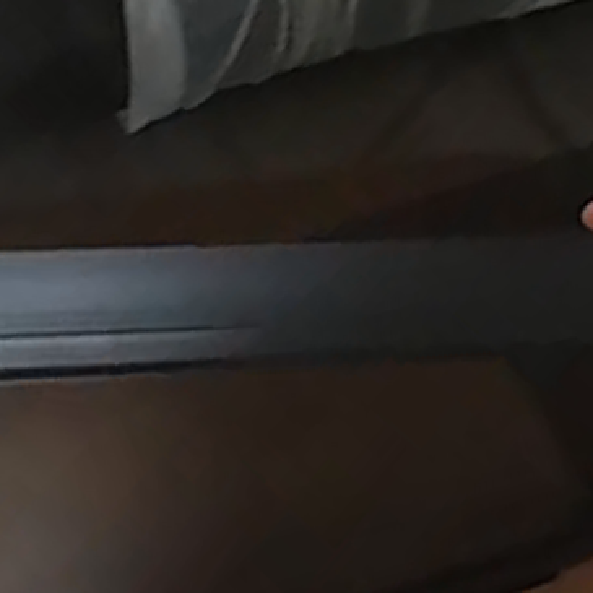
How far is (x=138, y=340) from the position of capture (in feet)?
1.32

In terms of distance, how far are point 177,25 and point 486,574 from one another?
51.7 centimetres

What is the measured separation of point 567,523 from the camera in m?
0.93

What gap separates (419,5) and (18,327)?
80.3 cm

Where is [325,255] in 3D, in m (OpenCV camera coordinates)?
(0.010, -0.014, 0.406)

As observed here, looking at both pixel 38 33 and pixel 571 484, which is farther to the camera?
pixel 38 33

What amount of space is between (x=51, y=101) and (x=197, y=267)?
77.9 cm

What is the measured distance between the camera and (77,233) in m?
1.13

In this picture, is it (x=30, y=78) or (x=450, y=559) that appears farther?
(x=30, y=78)

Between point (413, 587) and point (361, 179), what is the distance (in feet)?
1.41

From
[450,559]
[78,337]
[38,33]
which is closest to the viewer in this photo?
[78,337]

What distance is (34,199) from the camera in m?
1.13

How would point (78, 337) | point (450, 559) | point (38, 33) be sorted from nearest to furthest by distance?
point (78, 337) → point (450, 559) → point (38, 33)

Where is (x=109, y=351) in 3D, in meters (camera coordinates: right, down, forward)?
(-0.063, 0.018, 0.402)

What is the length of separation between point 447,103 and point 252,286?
805 millimetres

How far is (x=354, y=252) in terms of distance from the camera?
1.336ft

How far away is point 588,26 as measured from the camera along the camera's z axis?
1.22 metres

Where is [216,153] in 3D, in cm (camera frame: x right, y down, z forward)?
(-7.9, -14.2, 116.0)

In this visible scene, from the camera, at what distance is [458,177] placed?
118.7cm

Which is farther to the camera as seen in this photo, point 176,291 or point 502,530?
point 502,530

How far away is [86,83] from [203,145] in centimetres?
13.0

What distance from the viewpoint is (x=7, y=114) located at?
1.12 meters

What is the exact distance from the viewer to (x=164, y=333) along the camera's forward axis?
40.4 cm
